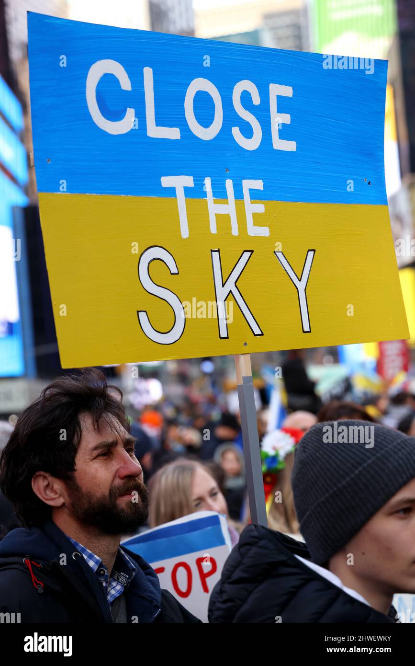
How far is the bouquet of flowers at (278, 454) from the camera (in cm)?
445.7
